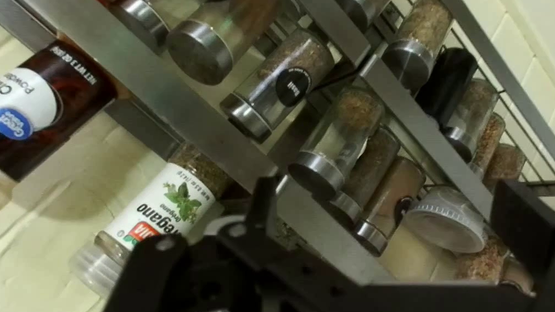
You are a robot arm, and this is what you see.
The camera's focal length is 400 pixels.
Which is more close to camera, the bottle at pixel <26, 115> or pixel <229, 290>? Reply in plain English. It's pixel <229, 290>.
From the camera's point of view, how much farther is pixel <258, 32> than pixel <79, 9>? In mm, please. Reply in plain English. 74 mm.
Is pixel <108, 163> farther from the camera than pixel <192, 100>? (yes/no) Yes
